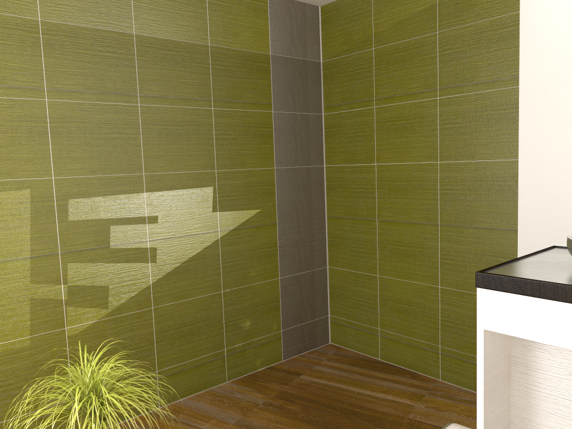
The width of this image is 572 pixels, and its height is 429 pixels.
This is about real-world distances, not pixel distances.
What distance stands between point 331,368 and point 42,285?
2.08 meters

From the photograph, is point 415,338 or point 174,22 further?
point 415,338

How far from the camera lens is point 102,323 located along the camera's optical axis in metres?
2.90

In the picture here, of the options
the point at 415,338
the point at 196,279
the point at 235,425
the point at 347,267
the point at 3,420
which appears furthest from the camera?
the point at 347,267

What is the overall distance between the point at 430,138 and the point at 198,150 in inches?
60.6

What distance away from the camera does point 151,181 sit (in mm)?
3057

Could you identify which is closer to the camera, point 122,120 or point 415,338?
point 122,120

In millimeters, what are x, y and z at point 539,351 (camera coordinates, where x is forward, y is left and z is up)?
(1754, -899, -483)

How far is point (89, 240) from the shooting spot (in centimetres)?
283

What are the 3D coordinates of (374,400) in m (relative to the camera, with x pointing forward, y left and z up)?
(3.17, -0.57, -1.19)

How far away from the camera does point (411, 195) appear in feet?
11.3

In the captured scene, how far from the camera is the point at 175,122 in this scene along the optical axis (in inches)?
124

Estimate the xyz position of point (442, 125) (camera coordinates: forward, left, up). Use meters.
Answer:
(3.21, -1.02, 0.58)

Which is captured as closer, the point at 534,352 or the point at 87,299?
the point at 534,352

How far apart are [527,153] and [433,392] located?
162cm

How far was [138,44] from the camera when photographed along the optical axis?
296cm

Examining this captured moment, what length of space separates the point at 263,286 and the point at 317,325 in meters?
0.69

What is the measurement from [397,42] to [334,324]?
7.41ft

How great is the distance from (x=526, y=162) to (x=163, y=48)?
2266 mm

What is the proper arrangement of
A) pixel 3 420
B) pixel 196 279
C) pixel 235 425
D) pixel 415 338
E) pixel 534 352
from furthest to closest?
1. pixel 415 338
2. pixel 196 279
3. pixel 235 425
4. pixel 3 420
5. pixel 534 352

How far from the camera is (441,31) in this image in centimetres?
316

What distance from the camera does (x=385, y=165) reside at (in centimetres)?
359

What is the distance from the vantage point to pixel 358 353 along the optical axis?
3955 millimetres
